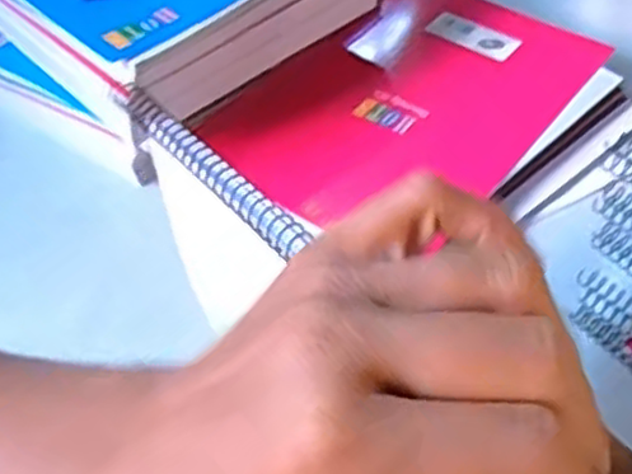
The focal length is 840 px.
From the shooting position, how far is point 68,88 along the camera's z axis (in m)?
0.608

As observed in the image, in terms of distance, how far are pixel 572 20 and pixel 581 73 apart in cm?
10.8

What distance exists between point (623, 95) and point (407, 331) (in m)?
0.456

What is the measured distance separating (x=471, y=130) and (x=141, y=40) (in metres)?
0.220

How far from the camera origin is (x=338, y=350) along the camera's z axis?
162 millimetres

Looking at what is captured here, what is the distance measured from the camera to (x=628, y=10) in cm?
61.9

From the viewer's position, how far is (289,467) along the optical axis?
6.13 inches

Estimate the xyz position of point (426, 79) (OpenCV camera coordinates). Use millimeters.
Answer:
(82, -115, 604)

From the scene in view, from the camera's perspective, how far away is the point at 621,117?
54.8 cm

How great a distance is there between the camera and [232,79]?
559 millimetres

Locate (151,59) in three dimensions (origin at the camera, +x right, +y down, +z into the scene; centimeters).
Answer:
(-9.1, -10.3, 50.2)

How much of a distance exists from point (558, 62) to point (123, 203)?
1.036 feet

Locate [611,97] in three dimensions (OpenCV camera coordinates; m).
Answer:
(0.204, -0.096, 0.552)

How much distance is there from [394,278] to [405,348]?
0.020 meters

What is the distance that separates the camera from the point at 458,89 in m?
0.589

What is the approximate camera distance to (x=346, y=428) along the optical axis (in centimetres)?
15.2

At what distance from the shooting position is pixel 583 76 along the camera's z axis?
56.1 centimetres
